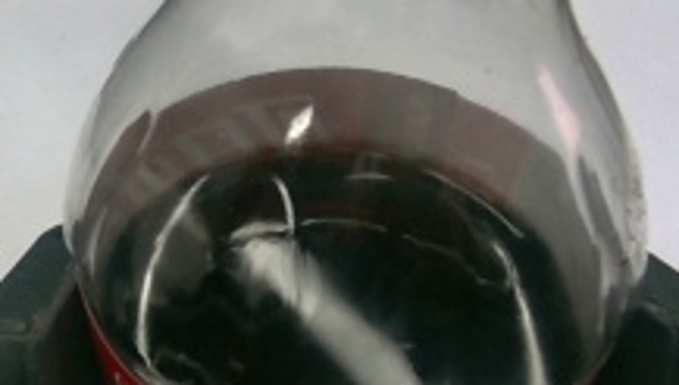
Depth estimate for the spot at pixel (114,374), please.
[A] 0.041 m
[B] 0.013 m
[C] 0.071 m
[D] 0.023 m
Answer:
[C] 0.071 m
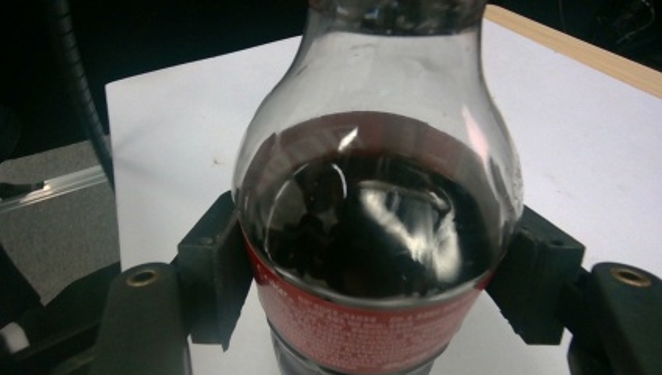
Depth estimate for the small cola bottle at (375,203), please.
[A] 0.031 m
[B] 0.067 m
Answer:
[B] 0.067 m
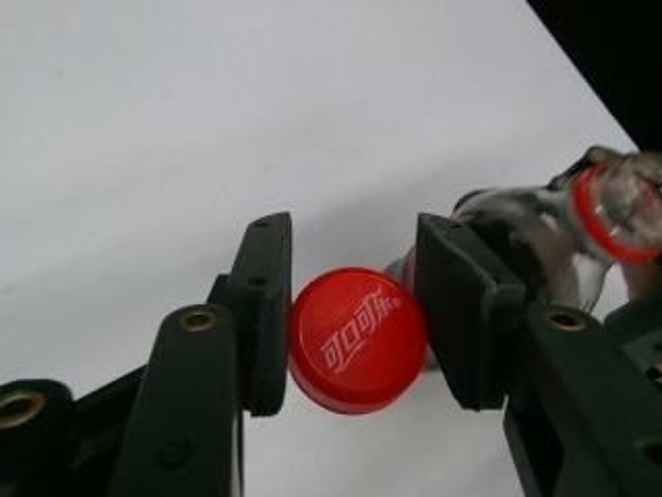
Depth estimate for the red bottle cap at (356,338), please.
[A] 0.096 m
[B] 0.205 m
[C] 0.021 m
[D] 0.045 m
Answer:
[A] 0.096 m
